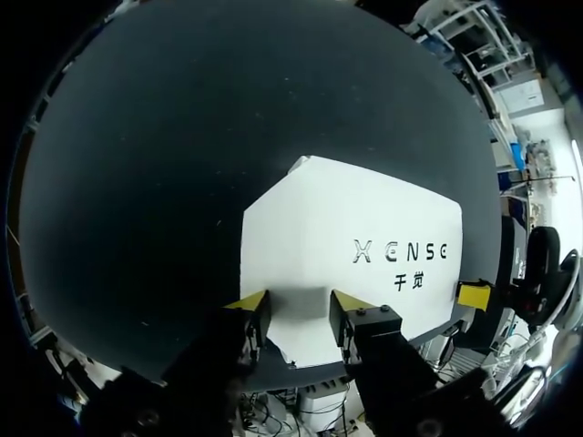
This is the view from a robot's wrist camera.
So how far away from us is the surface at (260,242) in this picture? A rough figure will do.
12 centimetres

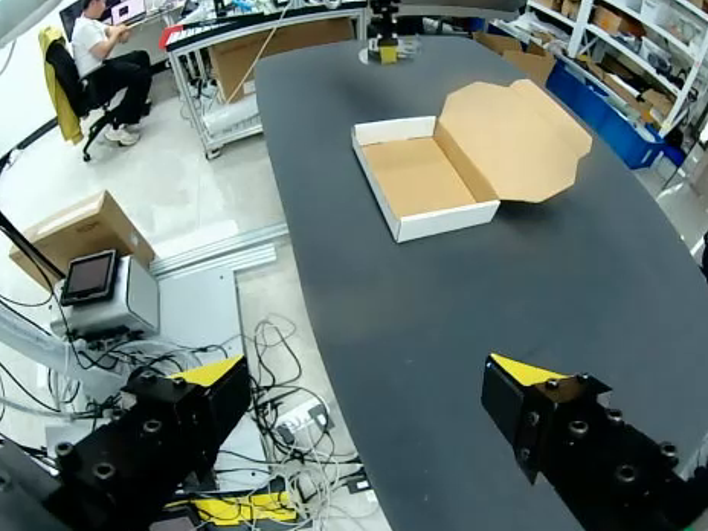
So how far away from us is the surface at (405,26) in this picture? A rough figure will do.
212 centimetres

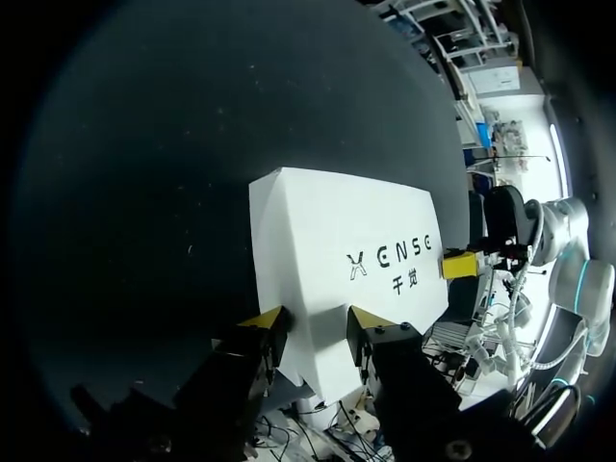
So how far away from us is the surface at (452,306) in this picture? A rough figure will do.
97 centimetres

